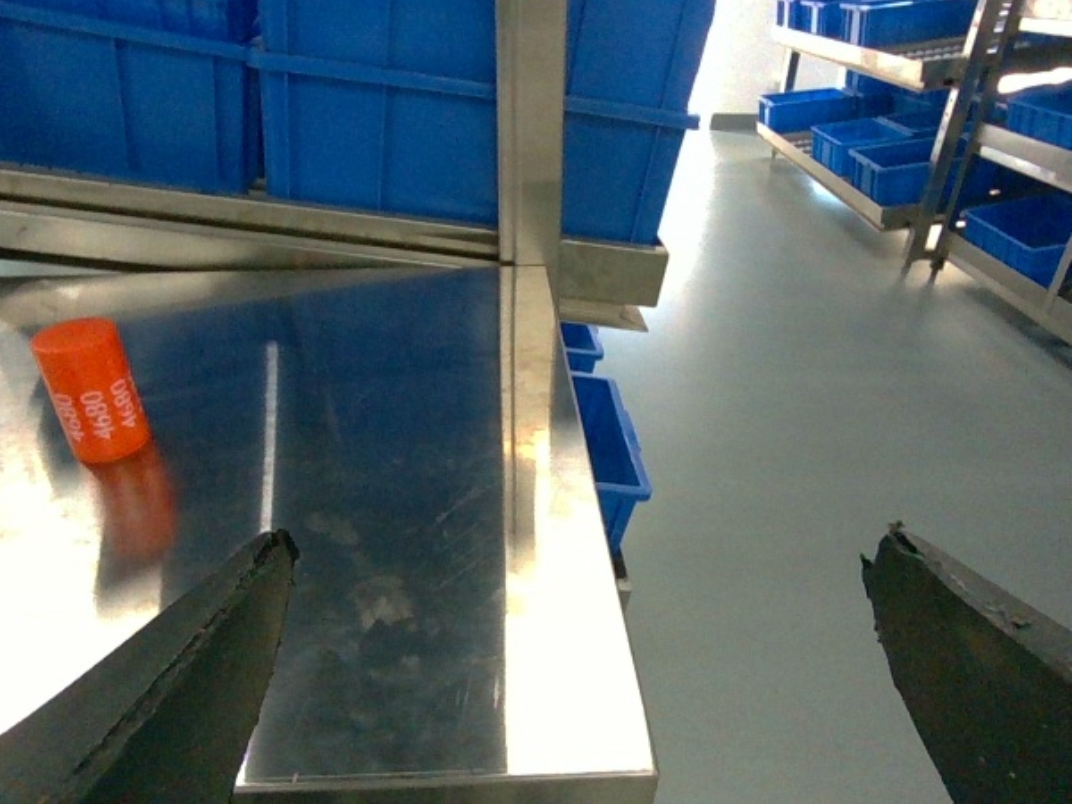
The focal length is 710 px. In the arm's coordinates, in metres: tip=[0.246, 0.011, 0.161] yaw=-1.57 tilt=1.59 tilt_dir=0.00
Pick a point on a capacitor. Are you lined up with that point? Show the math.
Capacitor: at (92, 392)
Going straight down, the gripper lands: below the image
Error right in the image ≈ -0.275 m
Error up in the image ≈ 0.300 m
Image right, in the arm's axes = (cos(yaw), sin(yaw)) = (cos(-1.57), sin(-1.57)) = (0.001, -1.000)
Image up, in the arm's axes = (-sin(yaw), cos(yaw)) = (1.000, 0.001)
Move = error right × image right + error up × image up = -0.275 × (0.001, -1.000) + 0.300 × (1.000, 0.001) = (0.300, 0.275) m
New position = tip + move = (0.246, 0.011) + (0.300, 0.275) = (0.546, 0.286) m
Distance to move = √(0.300² + 0.275²) = 0.407 m
Lined up (within 0.02 m)? 0.407 ≥ 0.02, so no
